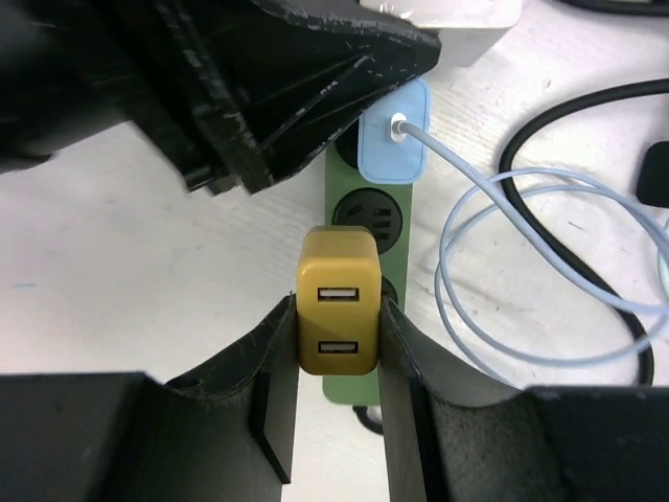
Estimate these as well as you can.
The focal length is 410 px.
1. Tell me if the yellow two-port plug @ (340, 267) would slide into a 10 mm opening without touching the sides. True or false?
false
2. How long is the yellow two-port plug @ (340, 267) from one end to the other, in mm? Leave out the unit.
49
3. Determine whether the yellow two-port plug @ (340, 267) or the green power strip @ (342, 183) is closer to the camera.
yellow two-port plug
